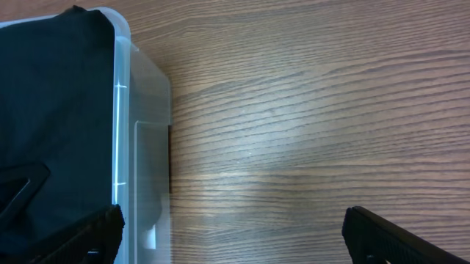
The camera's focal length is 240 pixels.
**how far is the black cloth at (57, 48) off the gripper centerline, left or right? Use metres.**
left 0.163

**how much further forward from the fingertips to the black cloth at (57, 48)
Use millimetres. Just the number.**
156

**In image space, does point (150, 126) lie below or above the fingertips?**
above

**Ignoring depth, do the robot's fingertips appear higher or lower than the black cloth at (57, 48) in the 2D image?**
lower

